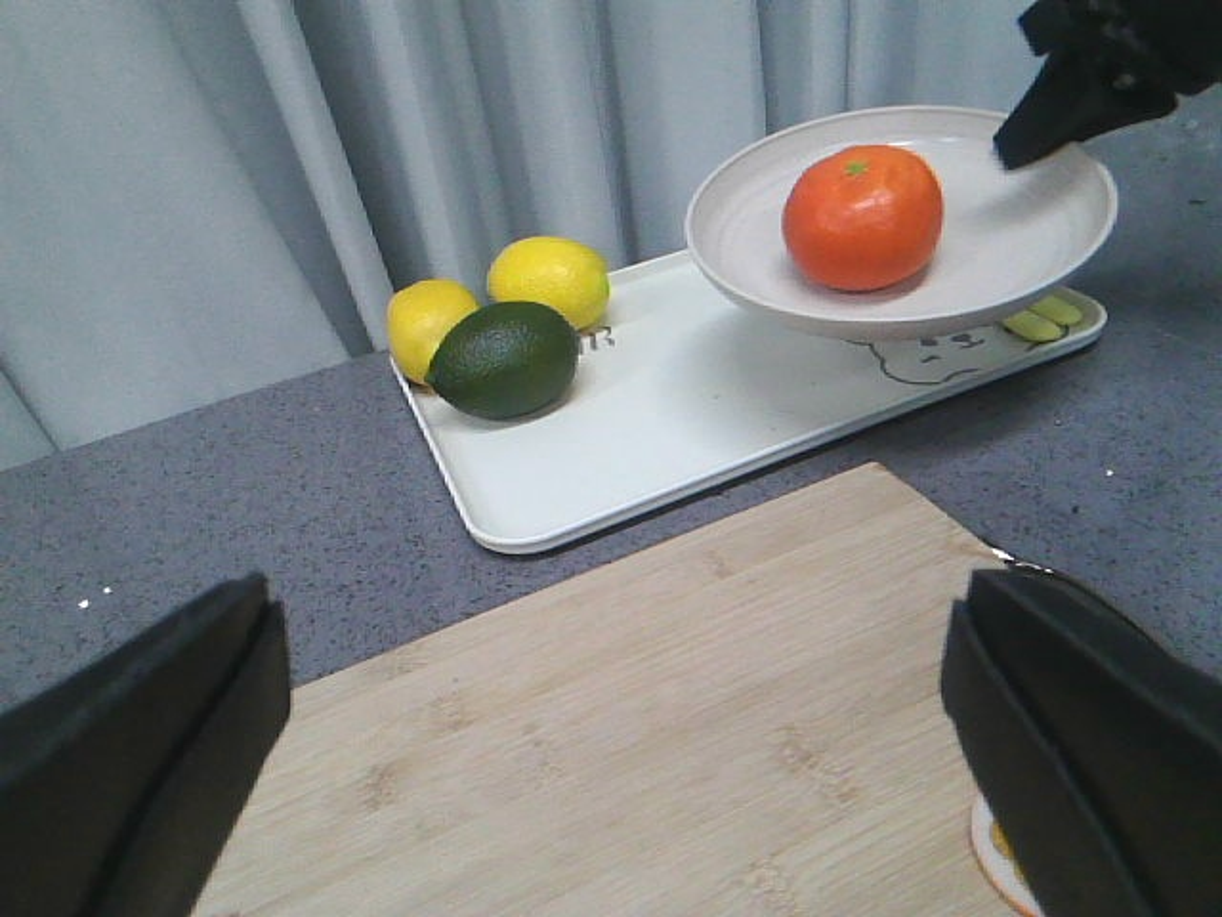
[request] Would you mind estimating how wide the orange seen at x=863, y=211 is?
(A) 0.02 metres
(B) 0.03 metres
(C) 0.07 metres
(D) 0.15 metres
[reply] (C) 0.07 metres
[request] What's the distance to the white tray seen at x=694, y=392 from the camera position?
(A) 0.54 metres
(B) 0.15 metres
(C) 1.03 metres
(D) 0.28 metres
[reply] (A) 0.54 metres
